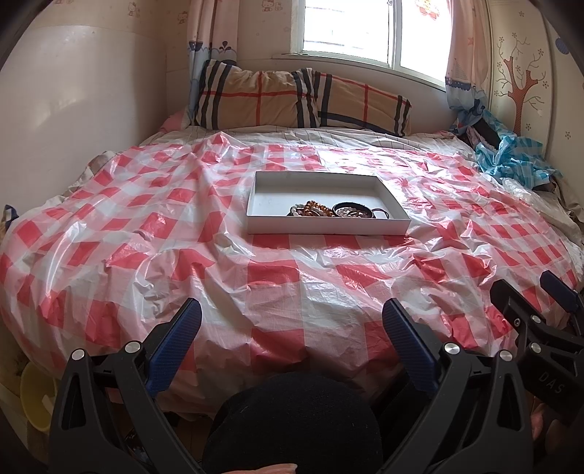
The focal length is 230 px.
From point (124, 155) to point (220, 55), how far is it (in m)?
0.792

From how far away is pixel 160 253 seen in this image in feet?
0.949

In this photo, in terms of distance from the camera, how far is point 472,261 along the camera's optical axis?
27.9 centimetres

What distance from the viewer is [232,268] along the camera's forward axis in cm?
25.6

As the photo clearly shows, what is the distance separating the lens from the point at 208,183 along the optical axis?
1.457 ft

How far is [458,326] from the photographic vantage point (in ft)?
0.675

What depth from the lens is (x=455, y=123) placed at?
1121 millimetres

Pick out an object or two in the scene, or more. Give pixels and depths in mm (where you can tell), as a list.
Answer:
- shallow white rectangular cardboard tray (325, 229): 368 mm
- black ring-shaped bracelet (353, 210)
- crinkled red-and-white checked plastic sheet (153, 255): 285 mm

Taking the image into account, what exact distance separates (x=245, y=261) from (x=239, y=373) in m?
0.131

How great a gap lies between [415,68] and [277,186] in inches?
59.61

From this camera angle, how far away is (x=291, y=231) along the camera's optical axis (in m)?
0.365

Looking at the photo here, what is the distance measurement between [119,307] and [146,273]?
0.066 m

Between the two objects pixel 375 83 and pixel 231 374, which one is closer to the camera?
pixel 231 374

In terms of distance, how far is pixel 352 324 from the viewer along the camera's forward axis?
0.635 feet

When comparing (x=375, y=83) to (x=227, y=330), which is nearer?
(x=227, y=330)

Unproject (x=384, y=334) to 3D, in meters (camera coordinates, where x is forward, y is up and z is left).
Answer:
(0.187, -0.093, -0.090)

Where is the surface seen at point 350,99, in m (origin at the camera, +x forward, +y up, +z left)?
(1.002, 0.734, -0.320)

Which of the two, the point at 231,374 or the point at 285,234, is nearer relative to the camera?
the point at 231,374
